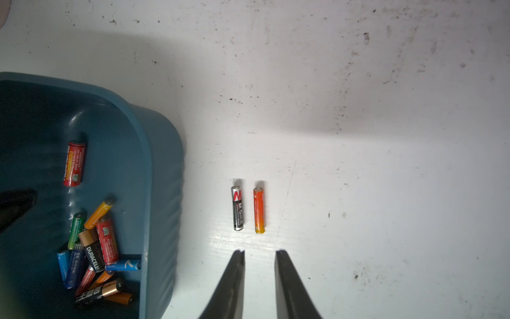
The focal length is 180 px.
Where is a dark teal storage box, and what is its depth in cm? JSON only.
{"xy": [52, 111], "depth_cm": 18.8}
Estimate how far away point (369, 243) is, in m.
0.177
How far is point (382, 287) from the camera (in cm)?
18.2
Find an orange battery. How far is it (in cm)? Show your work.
Location: (257, 191)
Edge pixels: (258, 187), (259, 233)
Size in the image = √((259 − 258)² + (233 − 187)²) = 46 px
Physical size ≈ 4.4 cm
Depth = focal length × physical size / size in the image = 180 × 4.4 / 46 = 17.2 cm
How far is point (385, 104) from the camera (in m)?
0.159
